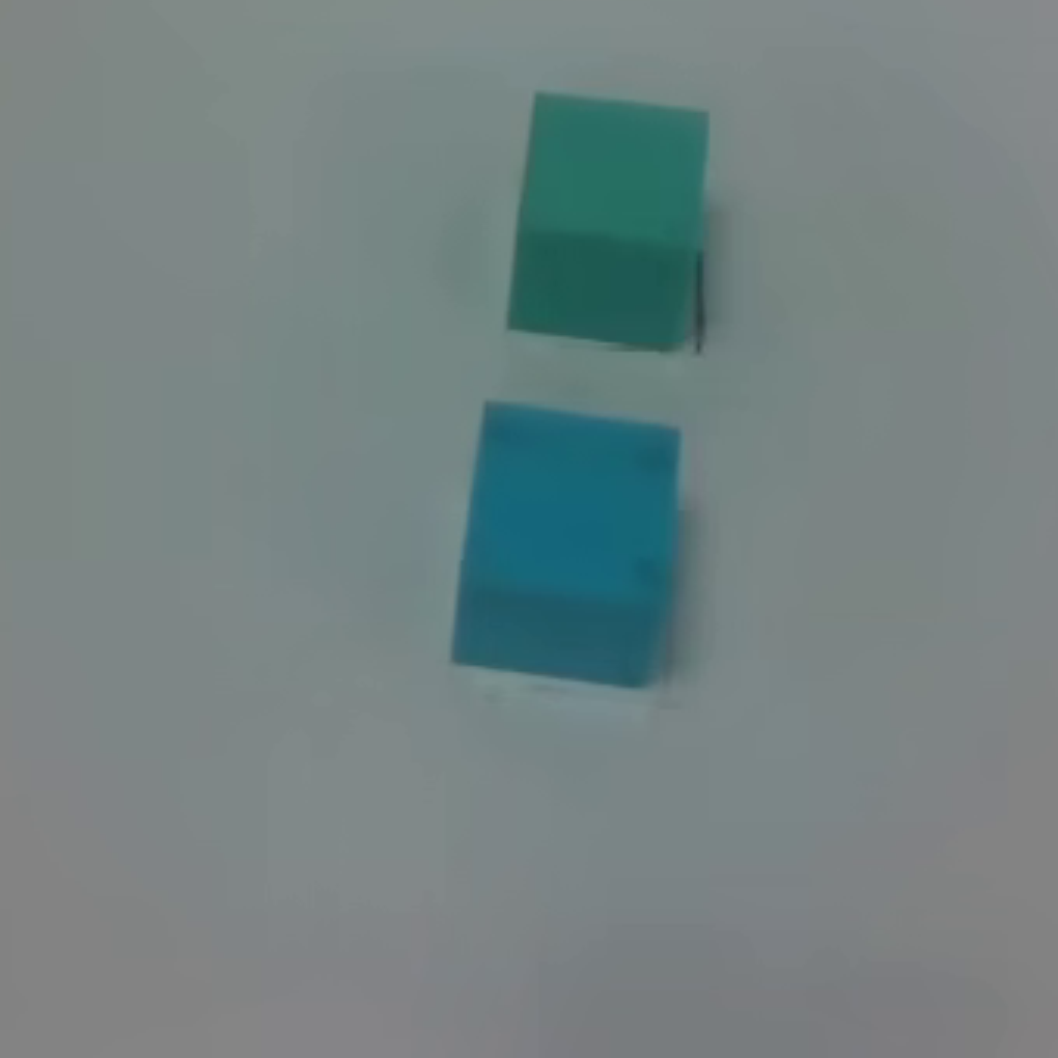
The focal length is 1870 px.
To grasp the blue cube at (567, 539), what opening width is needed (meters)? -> 0.041 meters
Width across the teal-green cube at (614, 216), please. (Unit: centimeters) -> 3.9 centimeters
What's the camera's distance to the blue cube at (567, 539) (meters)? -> 0.362 meters
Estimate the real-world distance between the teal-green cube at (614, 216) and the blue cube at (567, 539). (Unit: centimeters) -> 7.6 centimeters
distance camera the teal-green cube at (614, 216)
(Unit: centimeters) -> 39.9 centimeters
